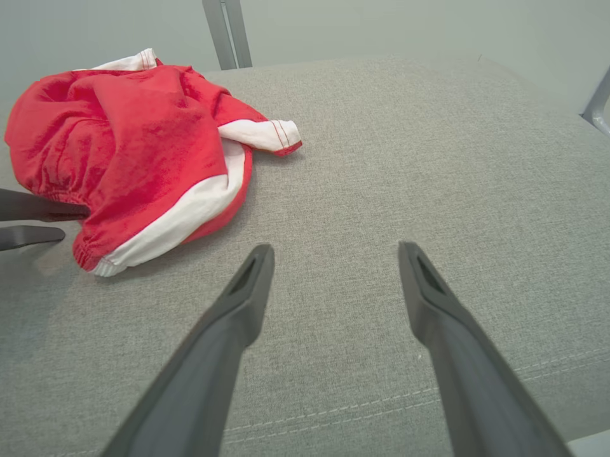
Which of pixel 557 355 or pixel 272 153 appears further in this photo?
pixel 272 153

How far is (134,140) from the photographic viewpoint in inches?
8.83

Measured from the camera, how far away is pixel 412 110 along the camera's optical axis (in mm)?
347

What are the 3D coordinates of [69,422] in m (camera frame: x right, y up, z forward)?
(-0.142, -0.117, 0.190)

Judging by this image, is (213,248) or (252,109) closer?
(213,248)

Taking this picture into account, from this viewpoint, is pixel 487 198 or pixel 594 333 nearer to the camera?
pixel 594 333

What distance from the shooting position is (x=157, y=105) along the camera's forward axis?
243 millimetres

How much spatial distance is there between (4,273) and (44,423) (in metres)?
0.12

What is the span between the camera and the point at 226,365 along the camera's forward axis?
71 mm

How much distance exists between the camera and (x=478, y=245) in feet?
0.76

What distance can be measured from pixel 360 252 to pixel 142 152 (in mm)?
172

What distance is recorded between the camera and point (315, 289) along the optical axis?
219 mm

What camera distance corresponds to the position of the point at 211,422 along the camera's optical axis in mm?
63

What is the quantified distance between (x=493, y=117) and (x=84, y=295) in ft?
1.38

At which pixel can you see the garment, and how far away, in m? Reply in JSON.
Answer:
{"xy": [128, 146], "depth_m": 0.222}

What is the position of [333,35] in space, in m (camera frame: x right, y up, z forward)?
(0.067, 0.451, 0.720)

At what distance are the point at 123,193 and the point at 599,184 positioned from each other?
1.304ft

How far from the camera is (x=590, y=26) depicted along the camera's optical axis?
28.11 inches
